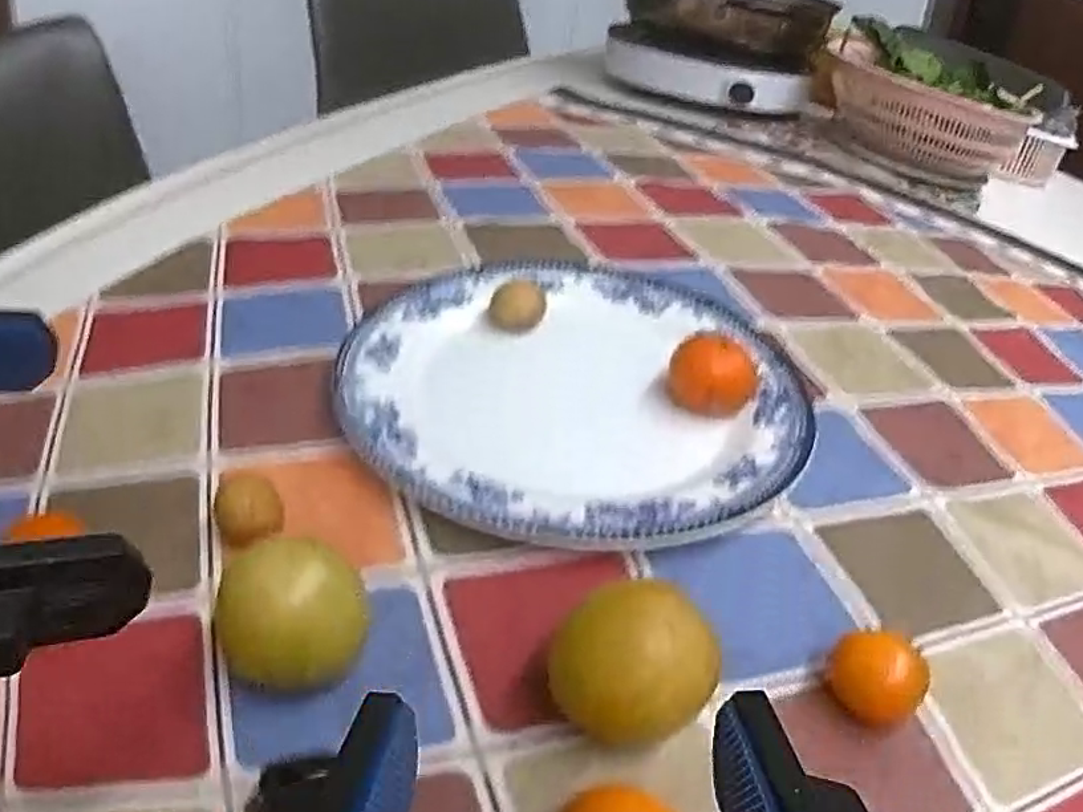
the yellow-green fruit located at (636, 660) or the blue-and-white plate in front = yellow-green fruit
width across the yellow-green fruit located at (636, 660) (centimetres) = 4.8
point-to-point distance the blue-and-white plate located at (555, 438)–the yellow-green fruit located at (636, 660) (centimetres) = 14.8
